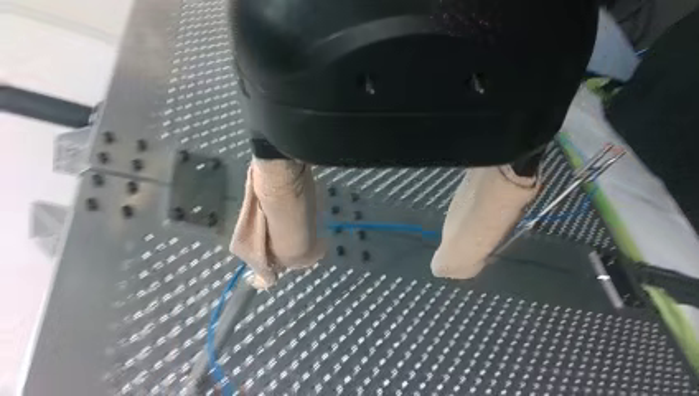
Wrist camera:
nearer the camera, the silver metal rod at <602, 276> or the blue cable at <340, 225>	the blue cable
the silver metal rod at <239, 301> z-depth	29.8 centimeters
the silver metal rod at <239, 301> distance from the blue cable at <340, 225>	26.0 centimeters
